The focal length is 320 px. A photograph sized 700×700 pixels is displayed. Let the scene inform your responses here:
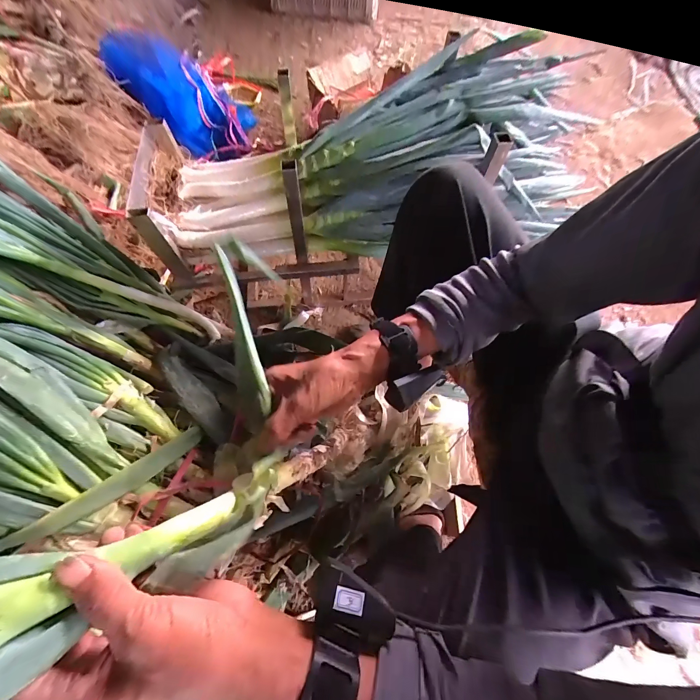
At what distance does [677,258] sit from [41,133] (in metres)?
1.27

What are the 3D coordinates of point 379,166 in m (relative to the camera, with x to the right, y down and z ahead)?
(0.058, -0.357, 0.616)

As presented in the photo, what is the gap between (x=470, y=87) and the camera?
617 mm

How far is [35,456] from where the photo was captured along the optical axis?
0.48 m

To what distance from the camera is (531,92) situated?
2.073 ft

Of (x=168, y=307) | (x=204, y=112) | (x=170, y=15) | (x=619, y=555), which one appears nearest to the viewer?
(x=619, y=555)

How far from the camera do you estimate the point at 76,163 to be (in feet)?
2.82

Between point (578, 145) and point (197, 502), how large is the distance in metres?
1.61

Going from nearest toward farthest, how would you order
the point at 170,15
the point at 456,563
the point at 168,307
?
the point at 456,563 → the point at 168,307 → the point at 170,15

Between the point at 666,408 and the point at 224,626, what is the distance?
0.38m

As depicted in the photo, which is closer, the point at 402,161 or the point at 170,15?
the point at 402,161

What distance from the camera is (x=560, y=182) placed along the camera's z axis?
2.092ft

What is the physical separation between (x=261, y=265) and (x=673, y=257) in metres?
0.51

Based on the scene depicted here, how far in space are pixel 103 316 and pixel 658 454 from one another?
3.146 feet

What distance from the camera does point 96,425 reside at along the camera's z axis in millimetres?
555

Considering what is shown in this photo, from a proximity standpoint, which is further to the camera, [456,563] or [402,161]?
[402,161]

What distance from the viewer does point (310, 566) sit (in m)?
0.63

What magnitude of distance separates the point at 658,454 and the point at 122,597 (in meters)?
0.43

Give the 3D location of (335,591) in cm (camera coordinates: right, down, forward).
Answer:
(-1.1, 18.5, 24.3)

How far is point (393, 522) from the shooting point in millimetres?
620

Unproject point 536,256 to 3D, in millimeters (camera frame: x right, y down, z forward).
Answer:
(200, -100, 340)

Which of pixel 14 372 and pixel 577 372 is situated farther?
pixel 14 372

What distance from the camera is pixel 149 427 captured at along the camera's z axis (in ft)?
1.99
